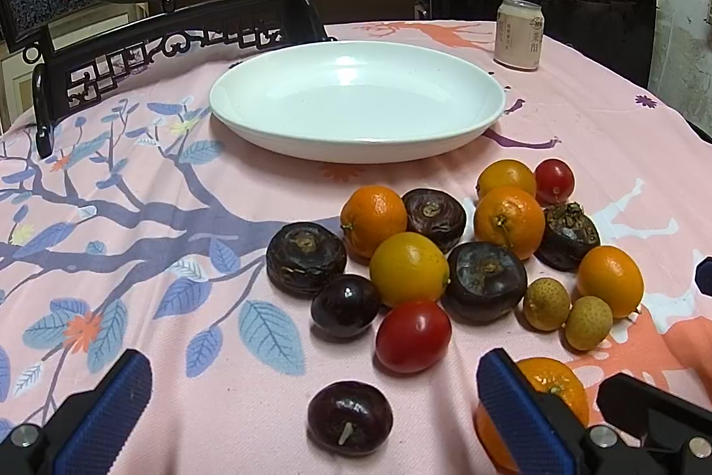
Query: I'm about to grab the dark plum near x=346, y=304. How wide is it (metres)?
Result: 0.029m
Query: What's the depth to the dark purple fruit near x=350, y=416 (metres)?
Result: 0.128m
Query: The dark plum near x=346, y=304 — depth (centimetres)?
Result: 16.6cm
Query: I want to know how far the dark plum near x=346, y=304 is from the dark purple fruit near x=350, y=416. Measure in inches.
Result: 2.0in
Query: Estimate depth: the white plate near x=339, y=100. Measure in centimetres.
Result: 36.0cm
